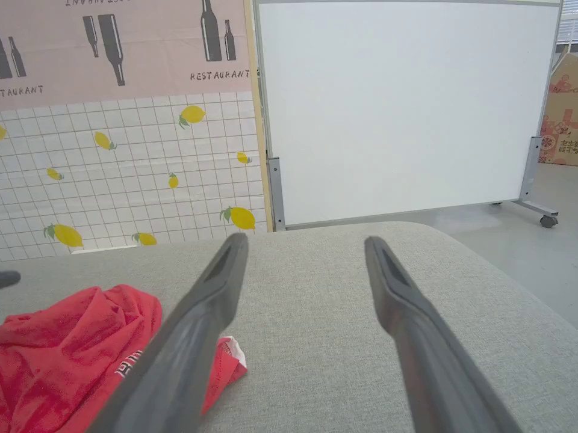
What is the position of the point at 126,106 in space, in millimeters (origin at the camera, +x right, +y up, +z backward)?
(-487, 330, -884)

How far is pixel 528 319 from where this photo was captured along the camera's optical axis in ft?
0.97

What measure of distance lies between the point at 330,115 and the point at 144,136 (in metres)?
0.65

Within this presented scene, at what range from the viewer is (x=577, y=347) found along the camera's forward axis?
0.832 ft

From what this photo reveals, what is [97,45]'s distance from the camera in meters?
0.82

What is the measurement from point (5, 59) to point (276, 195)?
91.1 centimetres

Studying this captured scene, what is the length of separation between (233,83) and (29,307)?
0.75 meters

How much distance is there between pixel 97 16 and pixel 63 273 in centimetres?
75.0

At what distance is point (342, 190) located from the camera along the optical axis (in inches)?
48.36

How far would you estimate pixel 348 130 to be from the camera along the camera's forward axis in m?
1.14

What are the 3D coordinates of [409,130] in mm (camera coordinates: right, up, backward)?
(477, 339, -1160)

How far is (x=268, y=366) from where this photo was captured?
0.26m

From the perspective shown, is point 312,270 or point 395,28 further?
point 395,28

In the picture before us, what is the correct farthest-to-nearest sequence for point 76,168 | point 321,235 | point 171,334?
point 76,168 → point 321,235 → point 171,334

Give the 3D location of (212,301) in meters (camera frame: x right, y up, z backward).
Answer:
(-0.020, -0.022, -0.078)

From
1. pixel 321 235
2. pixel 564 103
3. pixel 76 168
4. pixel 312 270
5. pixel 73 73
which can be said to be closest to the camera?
pixel 312 270

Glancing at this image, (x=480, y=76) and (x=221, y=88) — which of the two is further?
(x=480, y=76)

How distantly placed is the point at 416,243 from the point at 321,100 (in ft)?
2.57

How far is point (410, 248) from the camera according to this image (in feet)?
1.48

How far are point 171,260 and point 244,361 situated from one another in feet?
0.81

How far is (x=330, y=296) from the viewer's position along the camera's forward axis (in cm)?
34.7

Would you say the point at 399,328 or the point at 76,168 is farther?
the point at 76,168

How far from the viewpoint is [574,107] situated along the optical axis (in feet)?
6.02
